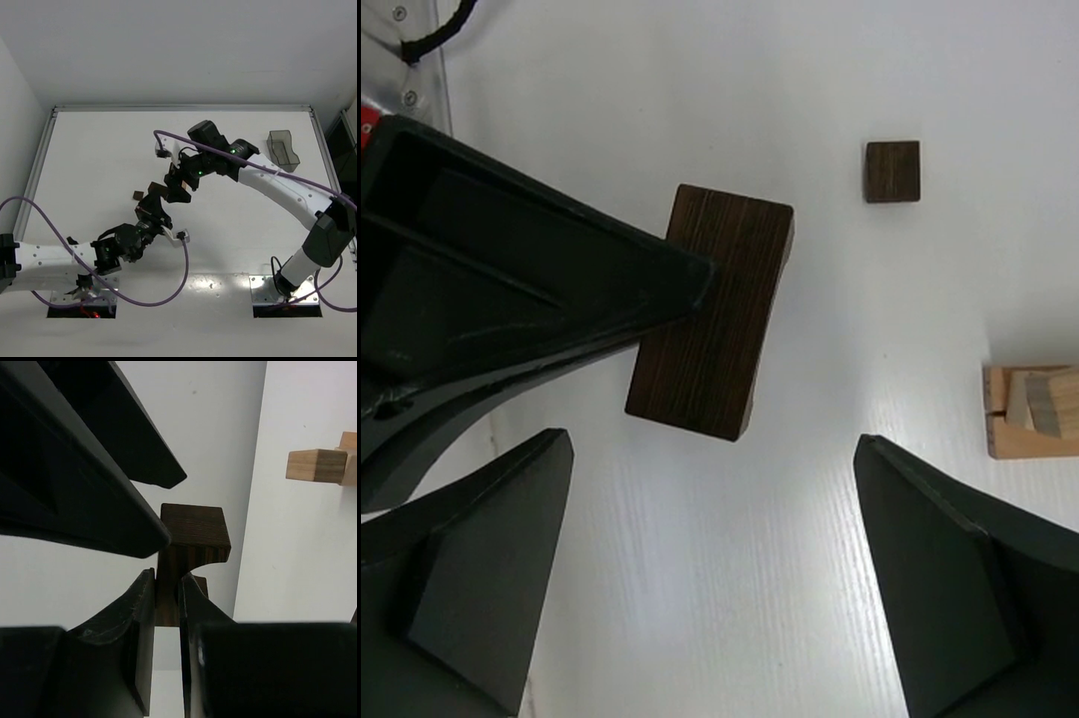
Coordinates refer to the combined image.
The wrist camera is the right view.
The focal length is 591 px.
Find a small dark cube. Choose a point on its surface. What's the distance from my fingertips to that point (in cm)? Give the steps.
Where the fingertips would meet: pixel (707, 451), depth ~ 14.9 cm
Small dark cube: pixel (891, 171), depth ~ 33.4 cm
Ahead = object depth - fingertip depth = 33.4 - 14.9 = 18.5 cm
Right of the fingertips ~ 10.1 cm
Down from the fingertips ~ -13.3 cm
Distance = sqrt(ahead**2 + right**2 + down**2) = sqrt(18.5**2 + 10.1**2 + (-13.3)**2) = 24.9 cm
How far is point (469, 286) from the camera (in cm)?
14.2
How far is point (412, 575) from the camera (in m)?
0.074
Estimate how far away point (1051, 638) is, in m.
0.063
